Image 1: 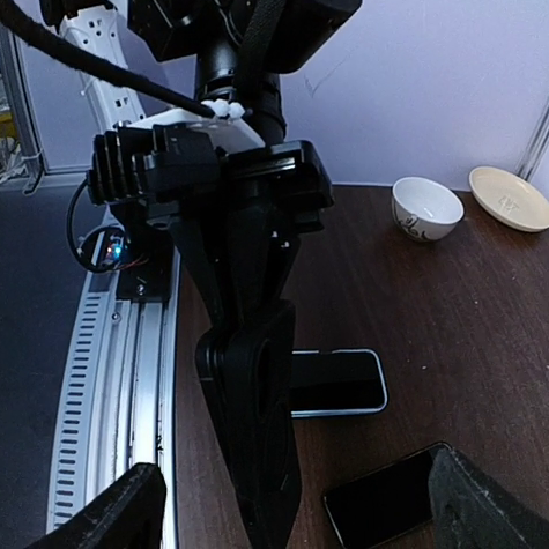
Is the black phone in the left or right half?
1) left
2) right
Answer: 2
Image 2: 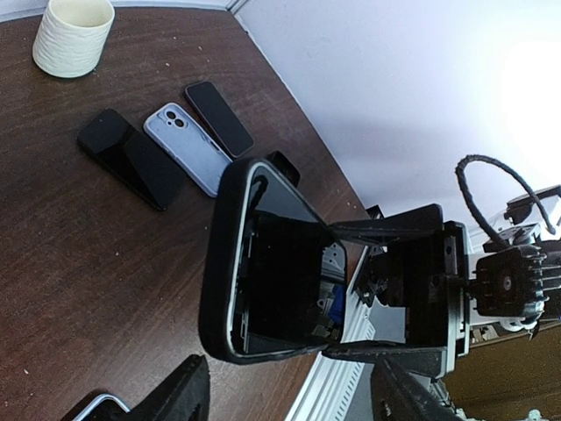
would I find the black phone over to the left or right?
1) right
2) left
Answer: 2
